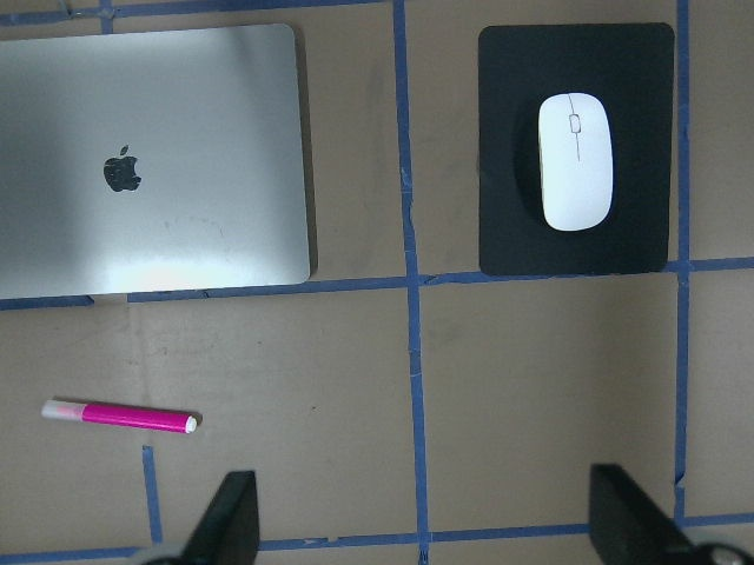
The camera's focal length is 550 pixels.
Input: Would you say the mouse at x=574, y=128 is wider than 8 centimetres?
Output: no
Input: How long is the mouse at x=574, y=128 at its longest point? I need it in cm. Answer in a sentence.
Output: From one end to the other, the mouse at x=574, y=128 is roughly 11 centimetres.
